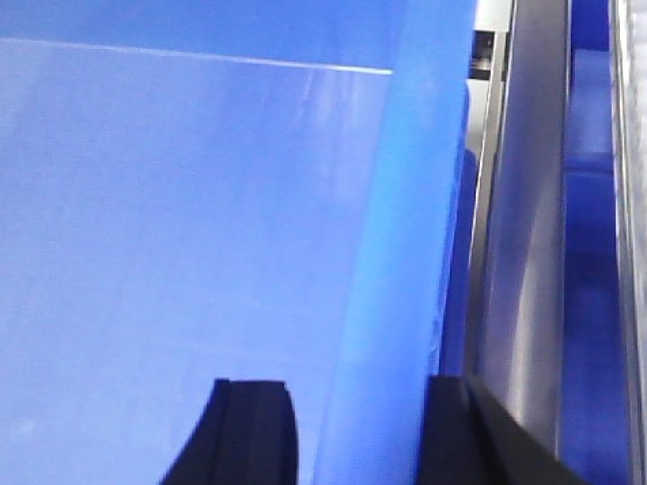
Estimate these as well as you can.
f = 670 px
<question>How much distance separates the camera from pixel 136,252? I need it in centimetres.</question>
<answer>about 29.9 cm</answer>
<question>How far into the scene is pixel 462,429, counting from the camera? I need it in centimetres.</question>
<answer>about 9.8 cm</answer>
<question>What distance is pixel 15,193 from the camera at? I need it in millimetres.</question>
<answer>about 330 mm</answer>
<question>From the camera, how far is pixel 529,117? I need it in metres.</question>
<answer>about 0.419 m</answer>
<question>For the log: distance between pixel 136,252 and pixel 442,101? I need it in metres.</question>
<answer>about 0.190 m</answer>
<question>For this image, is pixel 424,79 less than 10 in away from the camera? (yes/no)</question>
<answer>yes</answer>
